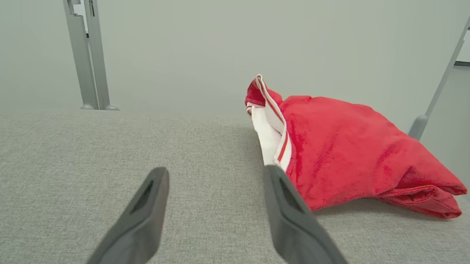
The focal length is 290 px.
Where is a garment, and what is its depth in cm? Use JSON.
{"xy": [347, 157], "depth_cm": 27.7}
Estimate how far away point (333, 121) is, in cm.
31.2
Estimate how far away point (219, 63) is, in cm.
74.1
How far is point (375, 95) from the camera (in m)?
0.798
